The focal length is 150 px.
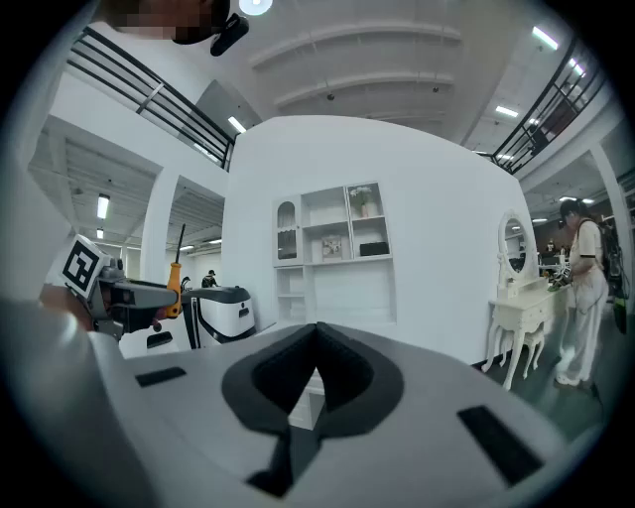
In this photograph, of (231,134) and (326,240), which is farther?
(231,134)

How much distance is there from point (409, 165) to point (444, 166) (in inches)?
15.17

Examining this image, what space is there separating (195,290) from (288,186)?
56.54 inches

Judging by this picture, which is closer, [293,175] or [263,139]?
[293,175]

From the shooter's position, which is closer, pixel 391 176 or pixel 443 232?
pixel 443 232

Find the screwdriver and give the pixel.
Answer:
[175,280]

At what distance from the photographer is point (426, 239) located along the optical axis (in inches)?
44.56

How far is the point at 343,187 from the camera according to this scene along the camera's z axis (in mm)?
1183

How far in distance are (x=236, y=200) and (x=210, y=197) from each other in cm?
56.1

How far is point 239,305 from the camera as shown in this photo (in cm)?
123.3

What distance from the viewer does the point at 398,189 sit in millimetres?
1242

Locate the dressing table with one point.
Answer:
(521, 304)

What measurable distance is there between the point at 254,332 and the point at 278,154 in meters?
2.156

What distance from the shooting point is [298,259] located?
48.03 inches

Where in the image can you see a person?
(580, 289)

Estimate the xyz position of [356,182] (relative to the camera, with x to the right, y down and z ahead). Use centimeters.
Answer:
(39.7, -69.2, 136.7)

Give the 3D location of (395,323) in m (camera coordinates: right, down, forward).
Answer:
(0.582, 0.526, 0.969)

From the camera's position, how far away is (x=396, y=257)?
1.206 metres

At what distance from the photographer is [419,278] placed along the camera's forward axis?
3.690ft

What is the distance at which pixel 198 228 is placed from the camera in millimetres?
3316
